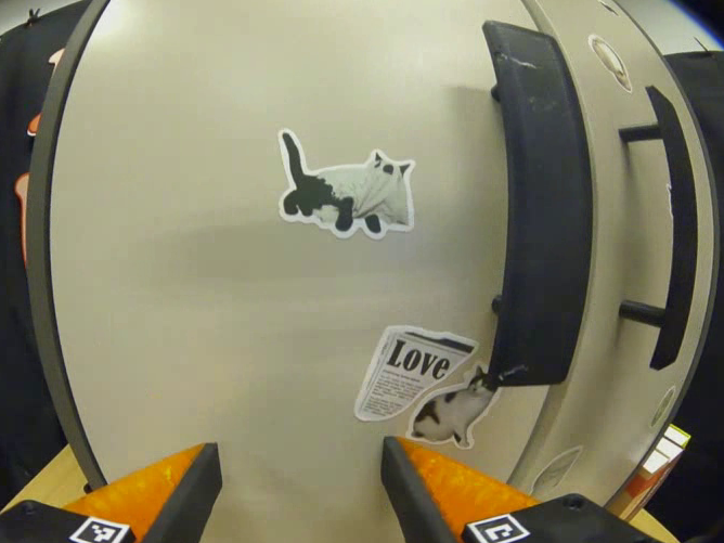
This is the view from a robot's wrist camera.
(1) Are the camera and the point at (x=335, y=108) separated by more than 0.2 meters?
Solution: no
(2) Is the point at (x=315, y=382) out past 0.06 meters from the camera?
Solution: yes
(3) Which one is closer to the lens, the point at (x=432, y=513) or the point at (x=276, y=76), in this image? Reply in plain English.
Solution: Going with the point at (x=432, y=513).
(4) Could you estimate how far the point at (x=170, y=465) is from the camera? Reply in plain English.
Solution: Estimated at 0.099 meters.
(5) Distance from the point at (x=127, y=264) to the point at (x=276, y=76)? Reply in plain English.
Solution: Estimated: 0.113 meters.
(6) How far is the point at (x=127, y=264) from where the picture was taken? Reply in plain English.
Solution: It's 0.125 meters away.
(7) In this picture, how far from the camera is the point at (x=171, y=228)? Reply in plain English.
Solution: That's 0.126 meters.
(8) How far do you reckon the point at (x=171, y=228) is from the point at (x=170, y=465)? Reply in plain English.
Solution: Approximately 0.111 meters.
